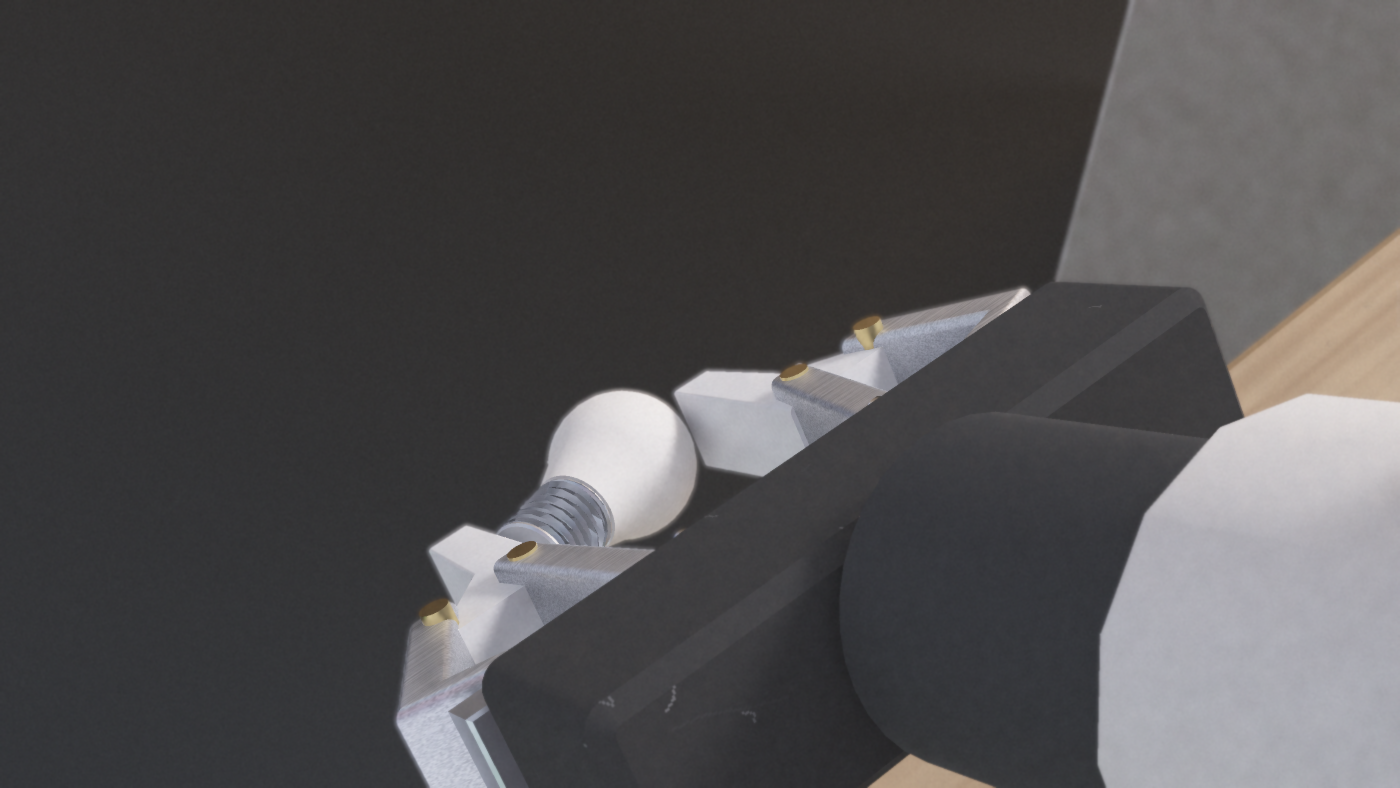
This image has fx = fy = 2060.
**How far does the camera sit from the spot at pixel <683, 521>? In cm, please. Return JSON.**
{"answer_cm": 135}

**what depth is the bulb at pixel <610, 474> at
In cm, please. Return JSON.**
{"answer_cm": 32}

**Along the viewing direction, how far away is the spot at pixel <1137, 273>? In cm, please. Return JSON.**
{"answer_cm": 125}

**Is the spot at pixel <1129, 104> nearer to the point the photo was taken from than the spot at pixel <777, 610>? Return JSON.**
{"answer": false}

**Is the spot at pixel <430, 563> nearer than 170 cm to the camera or not? Return JSON.**
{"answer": true}

**How far away does the spot at pixel <42, 675> sit from the point where this was shot? In cm, please. Return JSON.**
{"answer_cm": 130}

